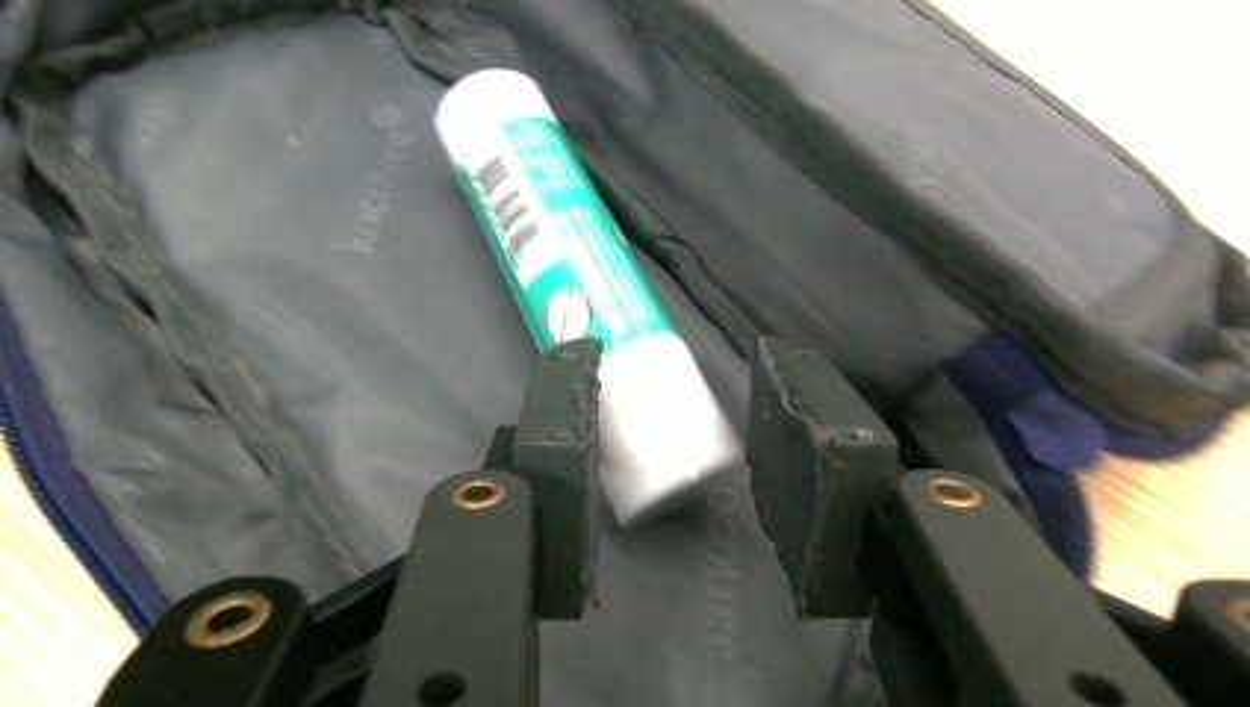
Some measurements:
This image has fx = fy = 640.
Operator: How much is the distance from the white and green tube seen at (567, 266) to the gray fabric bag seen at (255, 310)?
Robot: about 6.7 centimetres
